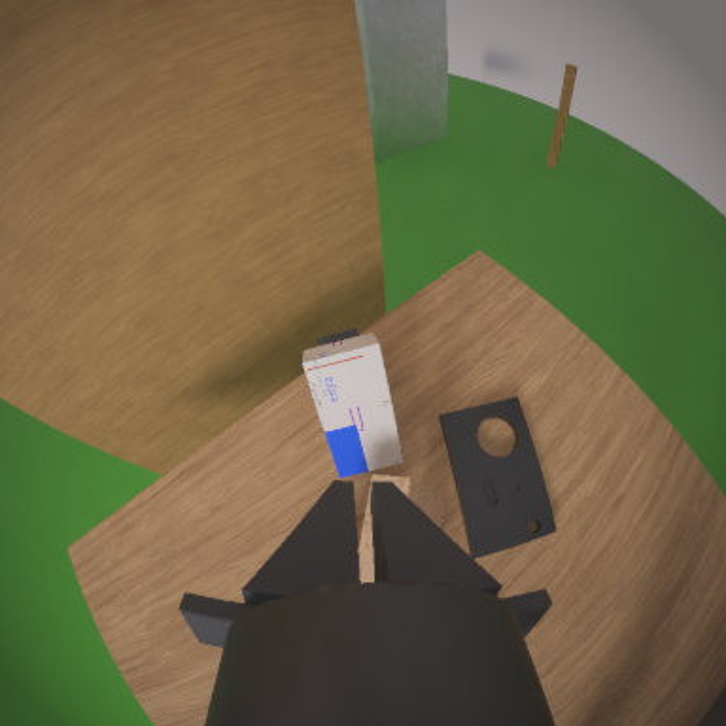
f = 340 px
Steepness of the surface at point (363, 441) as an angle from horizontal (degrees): 51
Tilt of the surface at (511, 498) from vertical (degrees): 89
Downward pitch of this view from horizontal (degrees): 61
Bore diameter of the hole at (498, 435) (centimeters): 4.8
